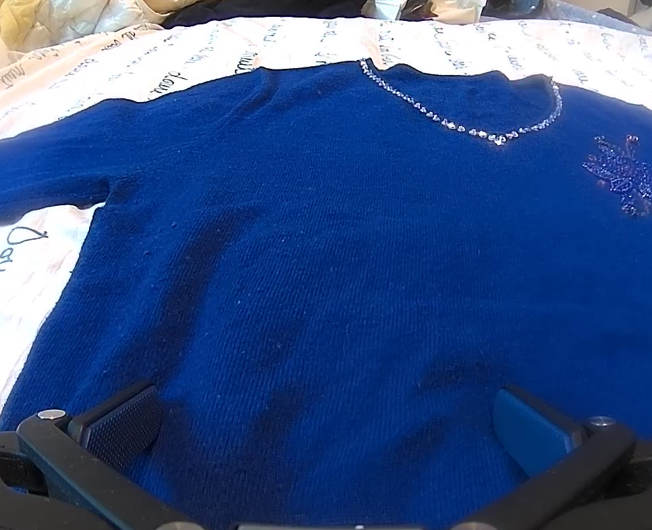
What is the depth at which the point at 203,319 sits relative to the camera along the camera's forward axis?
17.2 cm

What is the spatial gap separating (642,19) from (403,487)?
2.196 metres

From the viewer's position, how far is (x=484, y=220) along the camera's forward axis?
22.3 cm

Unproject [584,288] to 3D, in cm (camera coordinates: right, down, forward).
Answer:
(10.6, 0.9, 18.6)

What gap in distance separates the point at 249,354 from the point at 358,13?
66.9 cm

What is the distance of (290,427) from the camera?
138 millimetres

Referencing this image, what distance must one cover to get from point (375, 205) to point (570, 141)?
0.170 m

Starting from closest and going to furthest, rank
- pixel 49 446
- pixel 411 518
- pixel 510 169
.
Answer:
pixel 49 446 → pixel 411 518 → pixel 510 169

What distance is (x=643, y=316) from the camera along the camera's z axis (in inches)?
6.76

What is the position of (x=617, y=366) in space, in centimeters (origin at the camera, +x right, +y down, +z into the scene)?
(10.2, 3.5, 15.2)

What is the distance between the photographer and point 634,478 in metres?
0.077

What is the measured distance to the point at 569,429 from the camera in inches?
3.94

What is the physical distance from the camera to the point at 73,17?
603mm

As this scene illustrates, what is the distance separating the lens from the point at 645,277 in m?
0.191

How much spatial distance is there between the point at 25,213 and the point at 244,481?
0.199 m

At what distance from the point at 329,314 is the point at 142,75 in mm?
354

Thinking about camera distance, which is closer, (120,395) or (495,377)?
(120,395)

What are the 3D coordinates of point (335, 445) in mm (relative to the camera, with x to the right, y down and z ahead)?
(2, 50, 133)

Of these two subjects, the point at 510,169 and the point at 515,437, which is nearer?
the point at 515,437

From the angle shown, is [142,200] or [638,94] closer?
[142,200]

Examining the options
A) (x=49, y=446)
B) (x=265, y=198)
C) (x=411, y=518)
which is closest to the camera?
(x=49, y=446)

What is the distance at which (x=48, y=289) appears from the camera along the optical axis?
0.190 metres
